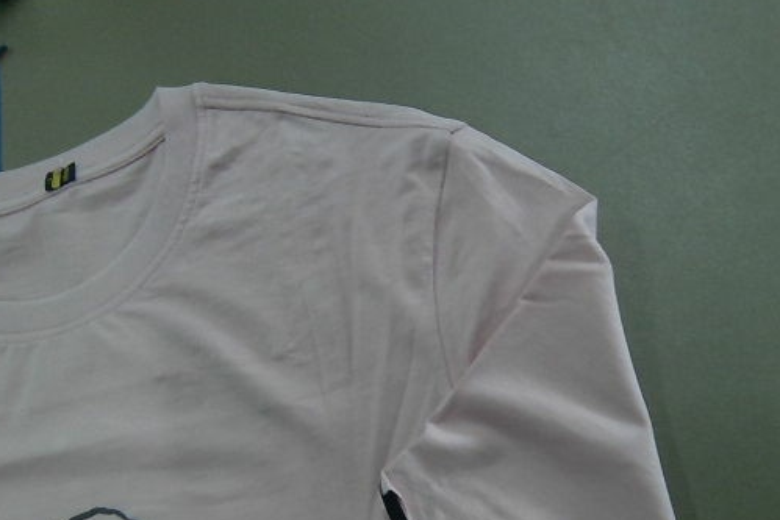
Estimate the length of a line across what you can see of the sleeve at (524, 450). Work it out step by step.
Real size ≈ 10.2 cm
Edge pixels: (382, 487), (648, 420)
Apparent size = √((648 - 382)² + (487 - 420)²) = 274 px
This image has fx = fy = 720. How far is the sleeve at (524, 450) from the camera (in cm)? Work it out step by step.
Depth = focal length · real size / apparent size = 720 · 10.2 / 274 = 26.8 cm
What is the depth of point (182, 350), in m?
0.320
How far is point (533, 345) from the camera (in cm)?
28.1
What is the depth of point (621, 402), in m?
0.272
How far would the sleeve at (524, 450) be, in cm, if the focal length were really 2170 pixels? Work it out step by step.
Depth = focal length · real size / apparent size = 2170 · 10.2 / 274 = 80.8 cm
